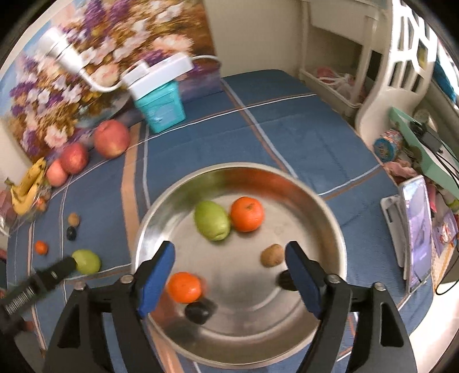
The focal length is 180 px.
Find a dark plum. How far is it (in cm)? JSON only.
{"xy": [197, 313], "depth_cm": 15.1}
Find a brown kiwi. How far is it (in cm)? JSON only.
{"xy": [272, 256], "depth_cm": 18.0}
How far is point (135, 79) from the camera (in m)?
0.212
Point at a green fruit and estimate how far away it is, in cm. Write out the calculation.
Location: (211, 220)
Opposite edges: (203, 201), (220, 240)
Apparent size = sqrt((220 - 203)^2 + (240 - 201)^2) = 43 px
True size: about 4.8 cm
Distance from the camera = focal length * true size / apparent size = 180 * 4.8 / 43 = 20.1 cm
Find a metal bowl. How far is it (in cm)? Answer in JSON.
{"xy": [178, 200], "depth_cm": 21.4}
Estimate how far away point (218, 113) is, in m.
0.315
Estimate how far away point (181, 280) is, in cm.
16.2
